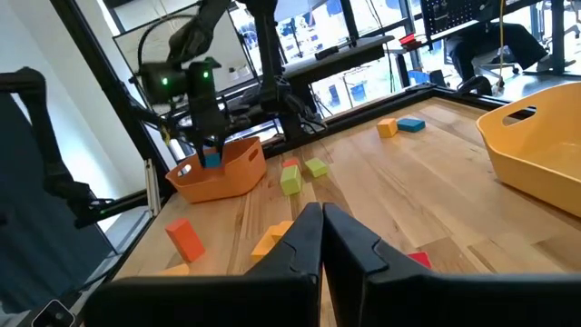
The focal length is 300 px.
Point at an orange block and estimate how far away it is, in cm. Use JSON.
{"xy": [184, 237], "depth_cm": 43.8}
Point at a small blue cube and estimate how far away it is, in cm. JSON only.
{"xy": [408, 125], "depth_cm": 60.1}
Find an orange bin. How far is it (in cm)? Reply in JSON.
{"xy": [206, 184], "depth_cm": 61.0}
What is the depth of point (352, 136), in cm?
69.3
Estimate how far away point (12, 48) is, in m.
2.47
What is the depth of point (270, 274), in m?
0.06
